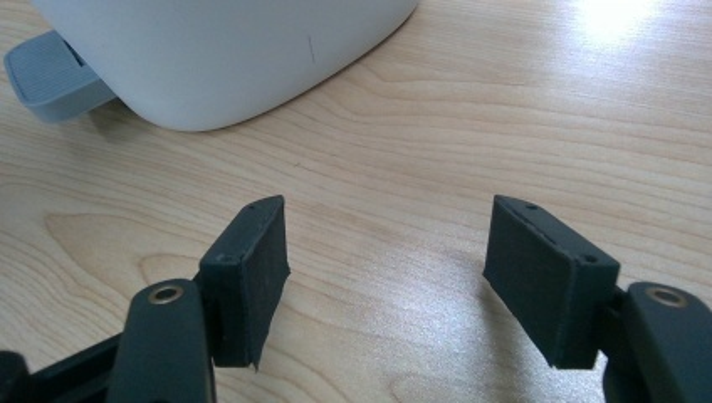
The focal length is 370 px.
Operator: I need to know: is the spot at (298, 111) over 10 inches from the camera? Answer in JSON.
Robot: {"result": false}
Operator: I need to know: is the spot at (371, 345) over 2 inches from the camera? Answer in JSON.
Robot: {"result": true}
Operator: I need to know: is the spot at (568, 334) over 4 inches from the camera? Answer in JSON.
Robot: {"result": false}
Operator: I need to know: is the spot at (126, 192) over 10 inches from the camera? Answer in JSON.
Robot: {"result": false}
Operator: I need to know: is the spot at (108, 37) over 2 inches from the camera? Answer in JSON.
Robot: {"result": true}
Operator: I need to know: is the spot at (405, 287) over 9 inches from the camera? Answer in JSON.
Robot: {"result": false}
